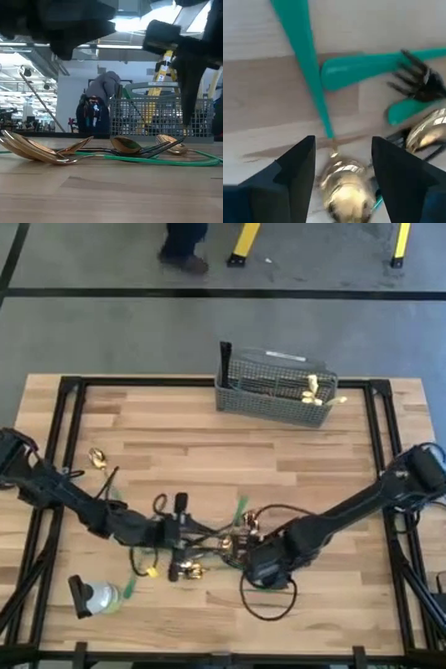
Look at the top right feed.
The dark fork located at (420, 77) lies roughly 7 cm from the fingertips.
